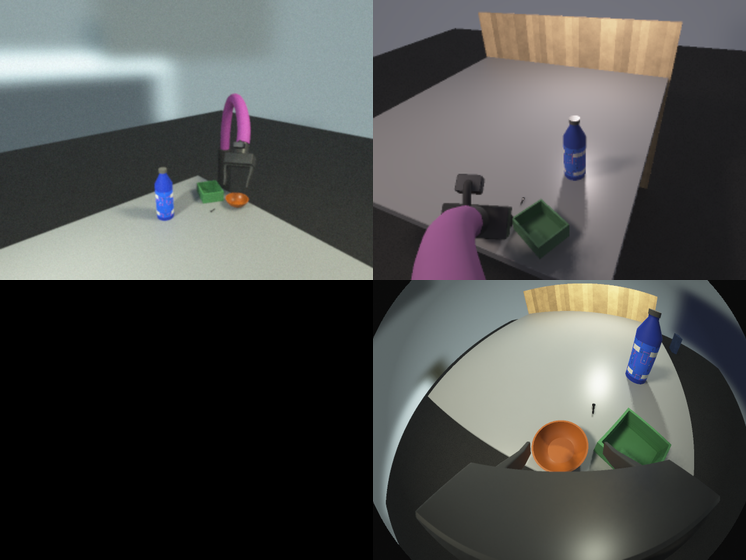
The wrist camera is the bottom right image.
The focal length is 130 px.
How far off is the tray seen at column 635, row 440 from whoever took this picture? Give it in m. around 0.217 meters
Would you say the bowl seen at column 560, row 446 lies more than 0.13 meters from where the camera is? yes
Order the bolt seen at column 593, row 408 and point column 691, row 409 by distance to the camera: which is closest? the bolt seen at column 593, row 408
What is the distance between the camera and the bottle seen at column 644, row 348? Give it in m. around 0.207 meters
